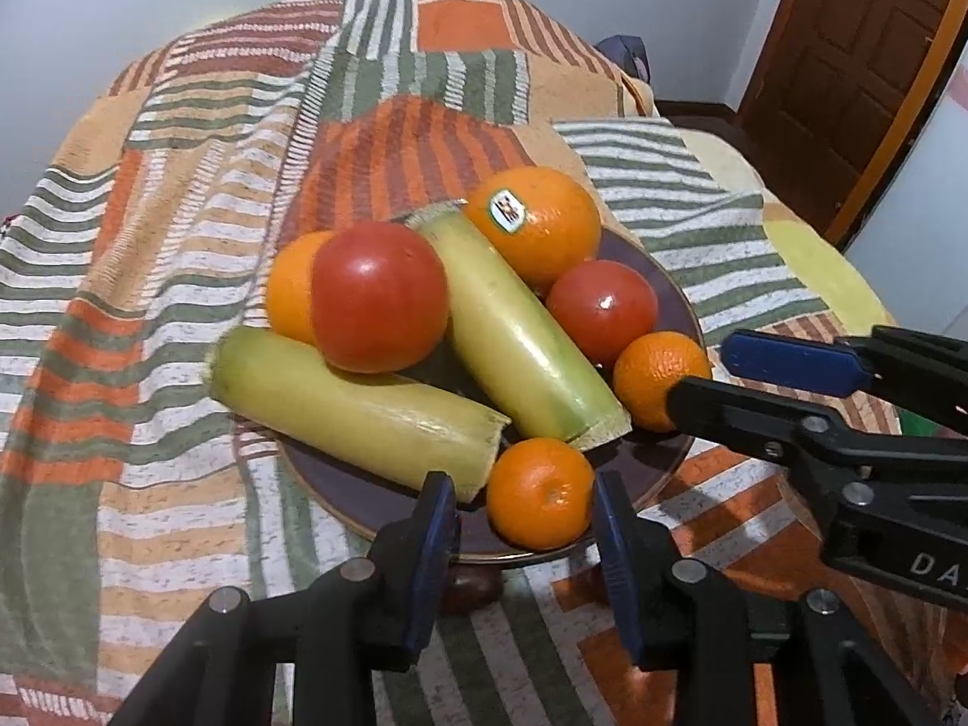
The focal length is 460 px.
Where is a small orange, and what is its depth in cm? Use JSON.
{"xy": [539, 487], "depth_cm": 12.7}
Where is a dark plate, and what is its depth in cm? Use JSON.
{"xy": [646, 460], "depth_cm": 16.4}
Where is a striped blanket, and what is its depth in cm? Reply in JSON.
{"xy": [390, 102], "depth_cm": 30.1}
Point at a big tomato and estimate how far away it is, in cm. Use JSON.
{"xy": [378, 279], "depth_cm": 12.3}
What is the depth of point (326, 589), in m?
0.070
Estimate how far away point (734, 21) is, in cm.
139.1
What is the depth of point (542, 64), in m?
0.402
